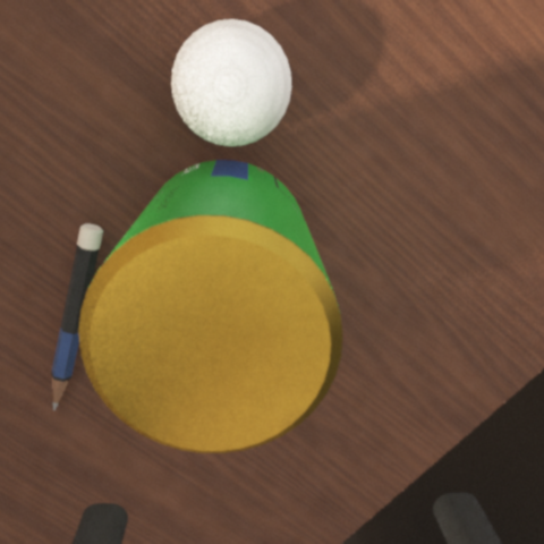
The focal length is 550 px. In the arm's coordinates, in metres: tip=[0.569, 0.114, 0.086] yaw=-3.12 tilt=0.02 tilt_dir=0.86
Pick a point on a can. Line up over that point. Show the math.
Can: at (213, 314)
Where the gripper would land: (267, 335)
Error right in the picture ~ -0.018 m
Error up in the picture ~ 0.061 m
Picture right, in the arm's axes = (cos(yaw), sin(yaw)) = (cos(-3.12), sin(-3.12)) = (-1.000, -0.022)
Picture up, in the arm's axes = (-sin(yaw), cos(yaw)) = (0.022, -1.000)
Move = error right * picture right + error up * picture up = -0.018 * (-1.000, -0.022) + 0.061 * (0.022, -1.000) = (0.019, -0.061) m
Target = tip + move = (0.569, 0.114) + (0.019, -0.061) = (0.588, 0.053) m
Distance to move = sqrt(0.019**2 + (-0.061)**2) = 0.064 m
Lined up before the move (within 0.02 m)? 0.064 >= 0.02, so no
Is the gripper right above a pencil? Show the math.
Pencil: at (73, 307)
Where the gripper would land: (267, 335)
Error right in the picture ~ -0.090 m
Error up in the picture ~ 0.021 m
Picture right, in the arm's axes = (cos(yaw), sin(yaw)) = (cos(-3.12), sin(-3.12)) = (-1.000, -0.022)
Picture up, in the arm's axes = (-sin(yaw), cos(yaw)) = (0.022, -1.000)
Move = error right * picture right + error up * picture up = -0.090 * (-1.000, -0.022) + 0.021 * (0.022, -1.000) = (0.090, -0.019) m
Target = tip + move = (0.569, 0.114) + (0.090, -0.019) = (0.659, 0.095) m
Distance to move = sqrt(0.090**2 + (-0.019)**2) = 0.092 m
Lined up (within 0.02 m)? 0.092 >= 0.02, so no
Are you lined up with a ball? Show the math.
Ball: at (231, 83)
Where the gripper would land: (267, 335)
Error right in the picture ~ -0.012 m
Error up in the picture ~ 0.118 m
Picture right, in the arm's axes = (cos(yaw), sin(yaw)) = (cos(-3.12), sin(-3.12)) = (-1.000, -0.022)
Picture up, in the arm's axes = (-sin(yaw), cos(yaw)) = (0.022, -1.000)
Move = error right * picture right + error up * picture up = -0.012 * (-1.000, -0.022) + 0.118 * (0.022, -1.000) = (0.015, -0.118) m
Target = tip + move = (0.569, 0.114) + (0.015, -0.118) = (0.584, -0.004) m
Distance to move = sqrt(0.015**2 + (-0.118)**2) = 0.119 m
Lined up (within 0.02 m)? 0.119 >= 0.02, so no
